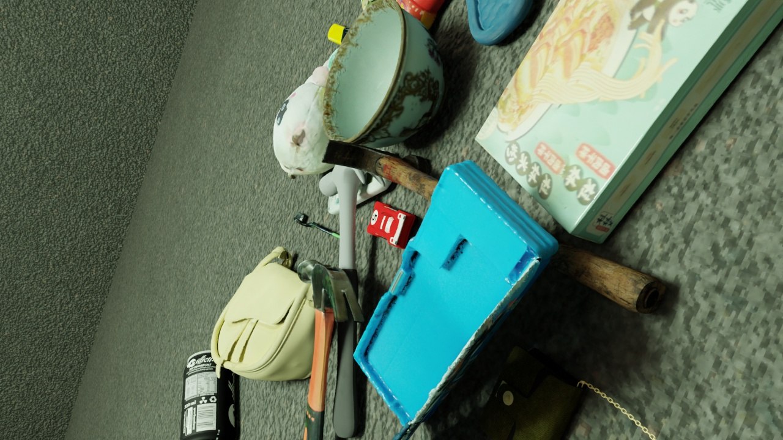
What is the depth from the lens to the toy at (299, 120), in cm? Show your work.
Edge pixels: (317, 67), (322, 173)
Physical size across the view ≈ 14.9 cm
Apparent size = √((322 - 317)² + (173 - 67)²) = 106 px
Focal length ≈ 560 px
Distance from the camera = focal length · physical size / apparent size = 560 · 14.9 / 106 = 78.7 cm
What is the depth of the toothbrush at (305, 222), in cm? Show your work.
Edge pixels: (296, 215), (337, 238)
Physical size across the view ≈ 6.7 cm
Apparent size = √((337 - 296)² + (238 - 215)²) = 47 px
Distance from the camera = focal length · physical size / apparent size = 560 · 6.7 / 47 = 79.8 cm
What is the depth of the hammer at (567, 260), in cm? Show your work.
Edge pixels: (327, 145), (660, 303)
Physical size across the view ≈ 30.4 cm
Apparent size = √((660 - 327)² + (303 - 145)²) = 369 px
Distance from the camera = focal length · physical size / apparent size = 560 · 30.4 / 369 = 46.1 cm
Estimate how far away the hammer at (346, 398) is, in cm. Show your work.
Edge pixels: (363, 172), (334, 432)
Physical size across the view ≈ 29.2 cm
Apparent size = √((363 - 334)² + (432 - 172)²) = 262 px
Distance from the camera = focal length · physical size / apparent size = 560 · 29.2 / 262 = 62.4 cm
